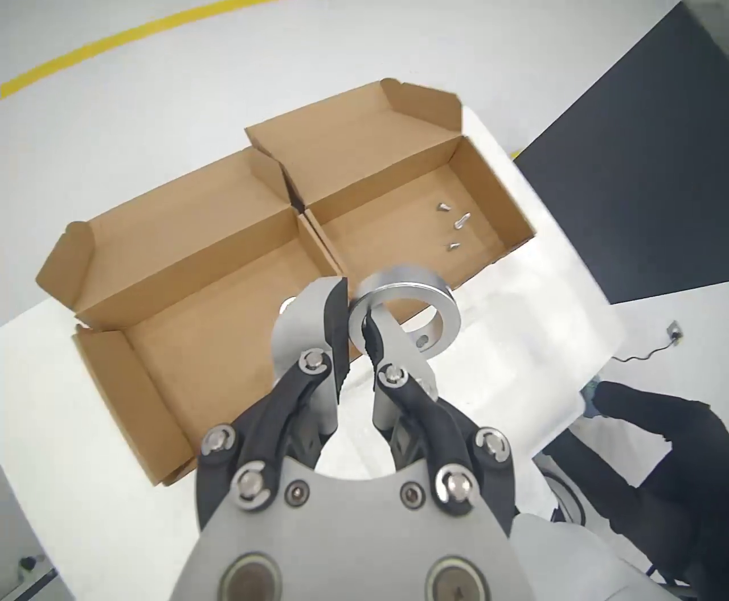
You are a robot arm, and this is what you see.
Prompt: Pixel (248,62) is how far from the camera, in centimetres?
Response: Roughly 129.9 cm.

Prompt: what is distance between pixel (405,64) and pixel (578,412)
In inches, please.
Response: Roughly 72.6 in.

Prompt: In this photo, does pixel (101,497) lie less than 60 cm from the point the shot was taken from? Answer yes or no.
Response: Yes.

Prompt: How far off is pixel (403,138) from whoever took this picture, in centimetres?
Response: Roughly 46.9 cm.

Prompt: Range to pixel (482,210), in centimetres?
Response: Roughly 50.7 cm.

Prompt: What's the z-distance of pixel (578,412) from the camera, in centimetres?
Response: Roughly 48.3 cm.

